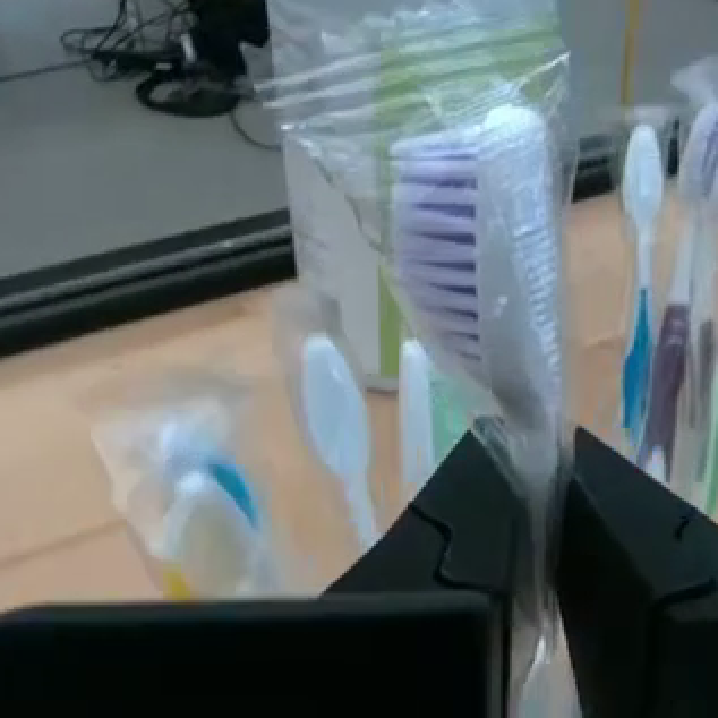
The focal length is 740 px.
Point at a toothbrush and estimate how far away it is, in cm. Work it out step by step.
Position in the image: (642, 186)
Endpoints: (642, 125), (642, 426)
Apparent span = 426 - 125 = 301 px
True span ≈ 10.1 cm
Distance = focal length * true span / apparent span = 740 * 10.1 / 301 = 24.8 cm
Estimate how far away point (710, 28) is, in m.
2.866
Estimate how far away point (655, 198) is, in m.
0.236
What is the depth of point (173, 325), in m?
0.384
